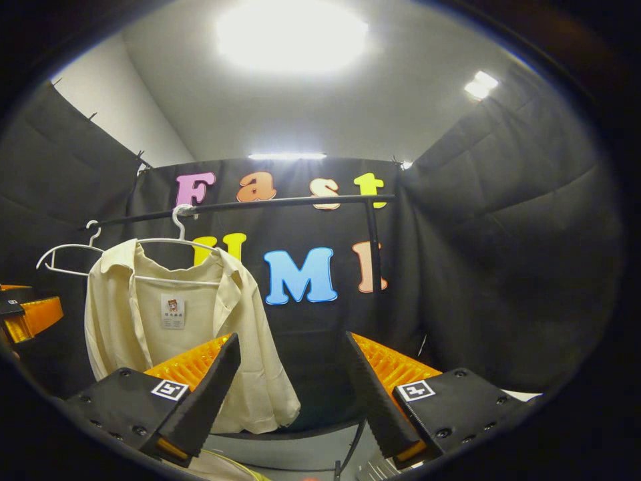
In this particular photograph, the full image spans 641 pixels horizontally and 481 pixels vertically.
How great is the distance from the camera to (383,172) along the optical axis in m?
1.308

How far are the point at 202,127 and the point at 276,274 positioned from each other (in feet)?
8.080

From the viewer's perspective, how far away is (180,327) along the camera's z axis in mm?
340

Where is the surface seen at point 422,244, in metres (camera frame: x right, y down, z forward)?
(0.548, 0.023, 1.043)

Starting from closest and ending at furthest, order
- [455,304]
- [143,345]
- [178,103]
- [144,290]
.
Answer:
1. [143,345]
2. [144,290]
3. [455,304]
4. [178,103]

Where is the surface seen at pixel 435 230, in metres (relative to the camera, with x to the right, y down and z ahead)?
(0.597, -0.059, 0.993)

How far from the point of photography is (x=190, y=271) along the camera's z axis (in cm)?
38.4

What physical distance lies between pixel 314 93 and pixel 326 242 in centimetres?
193.4

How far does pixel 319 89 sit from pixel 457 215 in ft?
6.577

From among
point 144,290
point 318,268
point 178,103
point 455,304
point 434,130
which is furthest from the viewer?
point 434,130

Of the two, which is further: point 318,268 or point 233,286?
point 318,268

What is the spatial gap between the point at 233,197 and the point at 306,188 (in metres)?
0.416

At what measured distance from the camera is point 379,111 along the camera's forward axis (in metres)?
2.033

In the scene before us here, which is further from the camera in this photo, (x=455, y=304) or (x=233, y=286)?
(x=455, y=304)

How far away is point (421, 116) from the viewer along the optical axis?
6.549ft

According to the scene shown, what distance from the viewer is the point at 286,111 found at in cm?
204.6

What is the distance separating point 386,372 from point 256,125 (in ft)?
9.315

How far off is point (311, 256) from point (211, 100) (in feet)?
7.472

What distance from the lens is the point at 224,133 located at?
7.366ft

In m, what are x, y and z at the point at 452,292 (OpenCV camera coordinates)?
(0.601, 0.256, 0.799)

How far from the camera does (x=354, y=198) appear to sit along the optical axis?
0.410 metres

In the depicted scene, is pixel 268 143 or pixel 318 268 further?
pixel 268 143

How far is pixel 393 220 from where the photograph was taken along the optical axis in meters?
1.189
